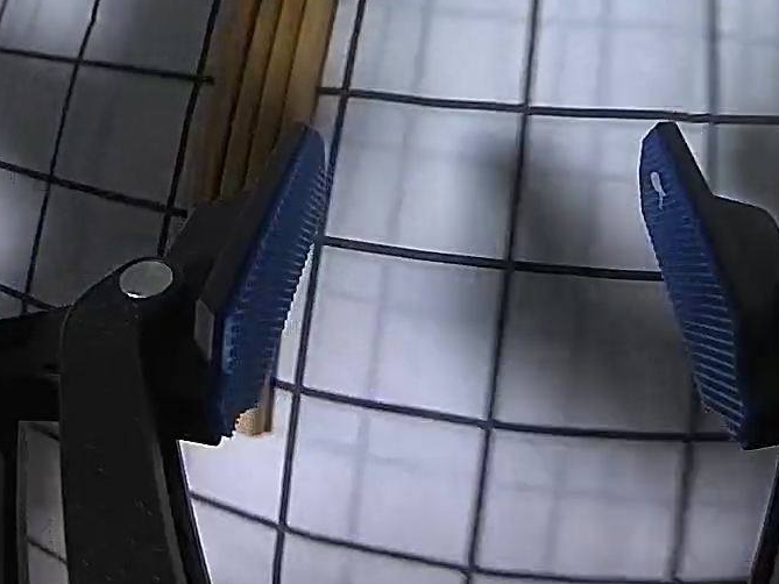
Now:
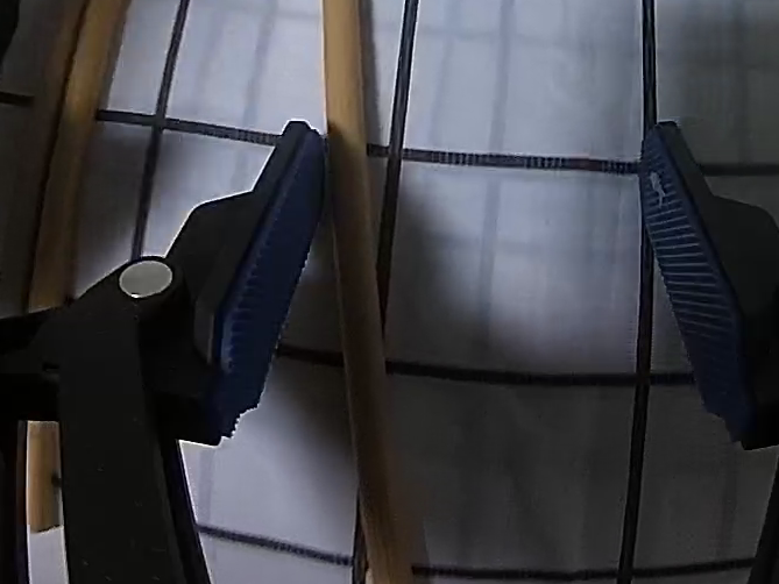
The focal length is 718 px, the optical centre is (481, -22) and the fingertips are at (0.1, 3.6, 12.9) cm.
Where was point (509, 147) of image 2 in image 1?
[610, 108]
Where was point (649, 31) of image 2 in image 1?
[714, 22]
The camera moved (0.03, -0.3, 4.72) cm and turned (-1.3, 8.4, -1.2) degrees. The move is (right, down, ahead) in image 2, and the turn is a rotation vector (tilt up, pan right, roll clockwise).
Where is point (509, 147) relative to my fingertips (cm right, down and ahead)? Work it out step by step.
In image 1: (610, 108)
Lens distortion: small
With the camera's turn undone = (610, 108) rotated by (1.3, -8.4, 1.2) degrees = (501, 91)
Disparity in y = 91 - 147 = -56 px
Pixels from centre = 91 - (-22) = 113 px
Depth = (focal length · move down - pixels from centre · move ahead) / disparity = (718 · (-0.3) - 113 · 4.72) / (-56) = (-215.4 - 533.36) / (-56) = -748.76 / (-56) = 13.4 cm
Right of the camera = (x - centre x) · depth / focal length = (509 - 481) · 13.4 / 718 = 0.5 cm
Down from the camera = (y - centre y) · depth / focal length = (147 - (-22)) · 13.4 / 718 = 3.2 cm
Offset = (right, down, depth) - fingertips = (0.5, 3.2, 13.4) - (0.1, 3.6, 12.9) = (0.4, -0.4, 0.5) cm
If I closed now, would that point be between the fingertips? maybe
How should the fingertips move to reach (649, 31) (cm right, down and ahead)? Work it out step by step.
In image 1: (714, 22)
Lens distortion: too large to triangulate
Estimated depth ≈ 13.5 cm
Right of the camera = (x - centre x) · depth / focal length = (649 - 481) · 13.5 / 718 = 3.2 cm
Down from the camera = (y - centre y) · depth / focal length = (31 - (-22)) · 13.5 / 718 = 1.0 cm
Offset = (right, down, depth) - fingertips = (3.2, 1.0, 13.5) - (0.1, 3.6, 12.9) = (3.1, -2.6, 0.6) cm
If I closed now, would that point be between the fingertips? no
